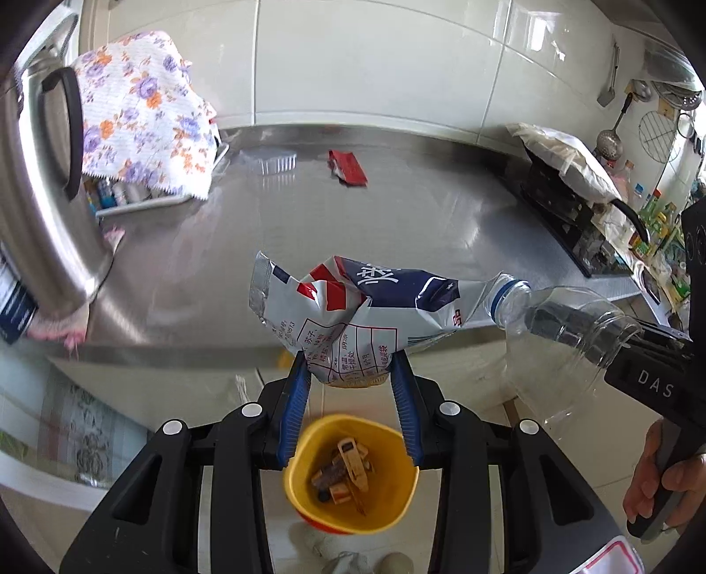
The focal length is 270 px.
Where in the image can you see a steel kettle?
(49, 199)

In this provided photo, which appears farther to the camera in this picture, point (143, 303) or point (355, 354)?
point (143, 303)

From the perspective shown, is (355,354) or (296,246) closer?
(355,354)

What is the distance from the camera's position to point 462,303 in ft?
0.33

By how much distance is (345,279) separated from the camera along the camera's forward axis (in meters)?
0.11

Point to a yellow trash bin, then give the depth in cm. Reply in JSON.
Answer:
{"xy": [349, 477], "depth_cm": 52.3}

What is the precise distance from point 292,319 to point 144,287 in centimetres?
25.1

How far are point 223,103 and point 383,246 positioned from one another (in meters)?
0.50

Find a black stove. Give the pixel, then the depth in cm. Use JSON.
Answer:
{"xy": [561, 203], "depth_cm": 49.7}

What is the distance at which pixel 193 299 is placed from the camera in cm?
24.1

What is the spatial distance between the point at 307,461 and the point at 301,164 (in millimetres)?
603

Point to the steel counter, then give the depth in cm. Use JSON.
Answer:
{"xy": [397, 221], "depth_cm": 36.7}

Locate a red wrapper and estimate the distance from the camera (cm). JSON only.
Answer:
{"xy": [349, 168], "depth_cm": 45.8}

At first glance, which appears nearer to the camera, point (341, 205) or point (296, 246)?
point (296, 246)

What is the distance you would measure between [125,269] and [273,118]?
45.4cm

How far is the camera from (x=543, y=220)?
458 millimetres

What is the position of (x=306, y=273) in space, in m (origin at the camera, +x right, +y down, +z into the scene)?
(-0.047, -0.017, 0.280)

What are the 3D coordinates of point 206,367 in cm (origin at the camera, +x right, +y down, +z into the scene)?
(-14.1, 7.5, 22.9)

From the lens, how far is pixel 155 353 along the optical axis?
203 millimetres

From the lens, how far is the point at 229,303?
243 mm

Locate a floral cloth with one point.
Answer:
(146,115)

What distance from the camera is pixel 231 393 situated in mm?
345

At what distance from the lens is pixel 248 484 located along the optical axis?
4.6 centimetres
